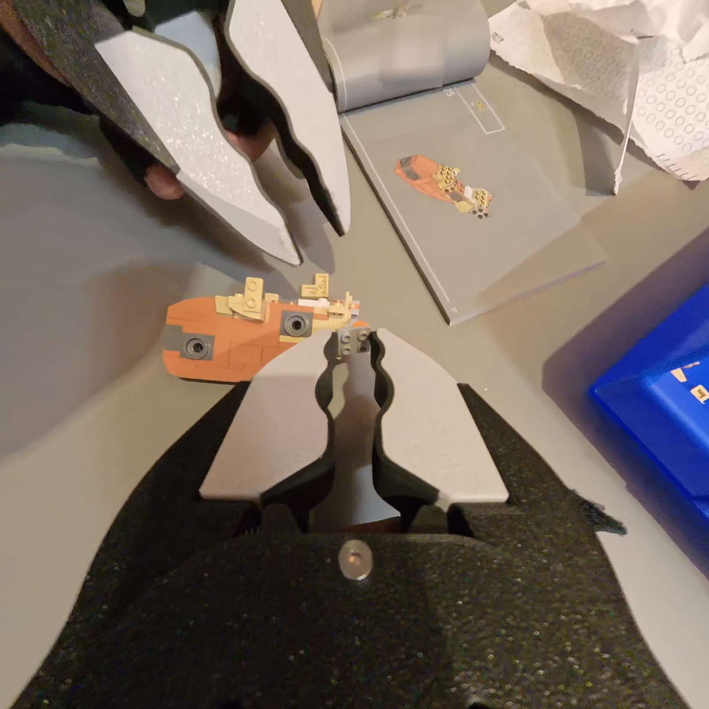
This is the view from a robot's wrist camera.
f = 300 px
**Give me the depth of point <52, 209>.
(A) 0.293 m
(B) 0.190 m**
(B)

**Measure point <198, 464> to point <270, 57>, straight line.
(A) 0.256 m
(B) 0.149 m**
(B)

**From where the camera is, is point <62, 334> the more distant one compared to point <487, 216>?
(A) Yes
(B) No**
(B)

